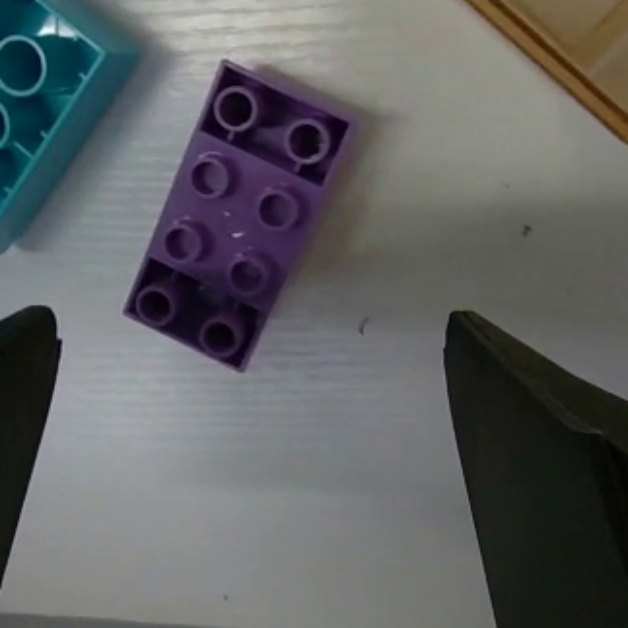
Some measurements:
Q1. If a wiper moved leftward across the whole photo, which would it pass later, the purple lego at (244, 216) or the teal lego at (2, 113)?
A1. The teal lego.

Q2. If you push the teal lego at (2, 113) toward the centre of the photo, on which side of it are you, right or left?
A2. Left.

